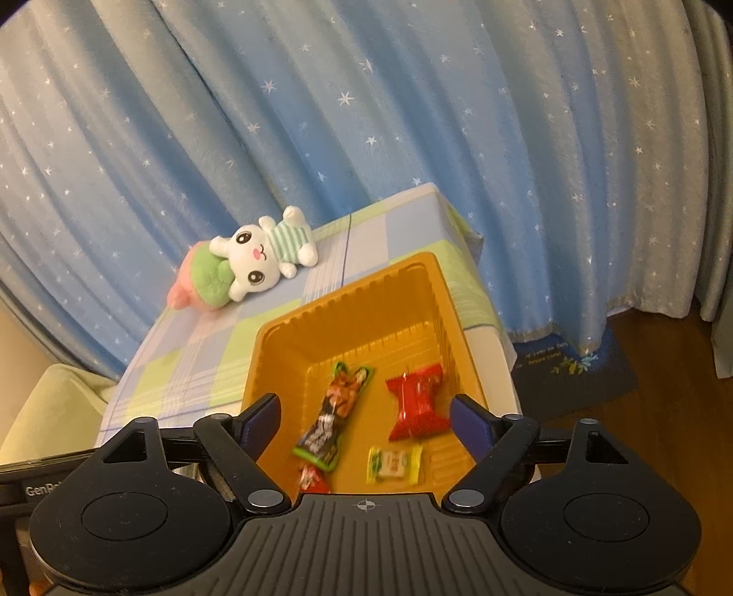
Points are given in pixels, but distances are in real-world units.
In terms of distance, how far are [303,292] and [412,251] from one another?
18.5 centimetres

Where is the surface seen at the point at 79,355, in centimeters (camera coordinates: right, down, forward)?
(-132.3, 17.7, 118.8)

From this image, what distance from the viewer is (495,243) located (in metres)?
0.843

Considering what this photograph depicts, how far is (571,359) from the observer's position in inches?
39.63

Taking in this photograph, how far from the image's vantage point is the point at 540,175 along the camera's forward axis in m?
0.673

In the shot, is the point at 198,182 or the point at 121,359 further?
the point at 121,359

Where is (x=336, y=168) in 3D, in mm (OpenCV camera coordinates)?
(-64, -338, 730)

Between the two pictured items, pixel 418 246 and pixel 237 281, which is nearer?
pixel 418 246

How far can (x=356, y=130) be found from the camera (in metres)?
0.621

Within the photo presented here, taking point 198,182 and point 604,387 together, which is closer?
point 198,182

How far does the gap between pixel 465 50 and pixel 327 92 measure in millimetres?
300

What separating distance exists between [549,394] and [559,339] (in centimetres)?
21.2

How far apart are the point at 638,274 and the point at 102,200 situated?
65.91 inches

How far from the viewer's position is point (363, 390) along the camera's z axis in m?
0.343

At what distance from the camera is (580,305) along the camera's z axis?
83.8cm

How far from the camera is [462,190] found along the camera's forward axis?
2.463 ft

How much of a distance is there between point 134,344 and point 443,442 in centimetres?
136.4

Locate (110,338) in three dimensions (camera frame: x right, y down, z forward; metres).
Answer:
(-1.053, 0.087, 1.145)

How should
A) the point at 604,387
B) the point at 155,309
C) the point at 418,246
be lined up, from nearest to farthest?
the point at 418,246 < the point at 604,387 < the point at 155,309

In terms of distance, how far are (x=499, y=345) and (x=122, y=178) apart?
0.956m

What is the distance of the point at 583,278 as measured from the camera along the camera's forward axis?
0.767 m

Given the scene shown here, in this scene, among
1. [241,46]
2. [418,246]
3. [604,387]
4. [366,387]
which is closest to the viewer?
[366,387]

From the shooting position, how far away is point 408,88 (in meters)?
0.588
